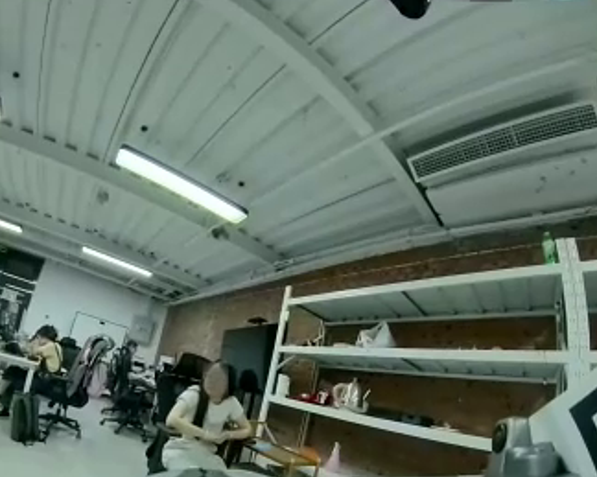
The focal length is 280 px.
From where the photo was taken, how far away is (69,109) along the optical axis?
1.84m

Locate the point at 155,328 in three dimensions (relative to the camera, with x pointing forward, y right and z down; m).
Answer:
(4.530, -2.617, 1.598)

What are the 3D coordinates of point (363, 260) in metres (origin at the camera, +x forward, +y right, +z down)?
(2.861, 0.637, 0.199)

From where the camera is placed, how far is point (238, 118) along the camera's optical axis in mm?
2084

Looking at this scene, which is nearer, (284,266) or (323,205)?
(323,205)

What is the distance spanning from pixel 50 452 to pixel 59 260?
335.7 cm

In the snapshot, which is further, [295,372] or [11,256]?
[11,256]

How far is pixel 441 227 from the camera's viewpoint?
2411 mm

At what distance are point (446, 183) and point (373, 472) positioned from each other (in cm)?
211.8

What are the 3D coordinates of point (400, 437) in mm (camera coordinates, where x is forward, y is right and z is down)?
(1766, 858, 1363)

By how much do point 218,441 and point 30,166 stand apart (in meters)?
3.46

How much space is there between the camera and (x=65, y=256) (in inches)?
143.20

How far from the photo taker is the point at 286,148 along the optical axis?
2314 mm

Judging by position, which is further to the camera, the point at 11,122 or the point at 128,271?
the point at 128,271

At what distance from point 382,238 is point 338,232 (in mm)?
604

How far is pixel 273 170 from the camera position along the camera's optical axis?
2525 mm

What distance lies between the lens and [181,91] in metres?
1.86

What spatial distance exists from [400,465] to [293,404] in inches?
36.59

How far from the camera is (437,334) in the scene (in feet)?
6.67

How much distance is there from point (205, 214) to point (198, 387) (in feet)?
6.84

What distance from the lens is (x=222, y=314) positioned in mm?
4089
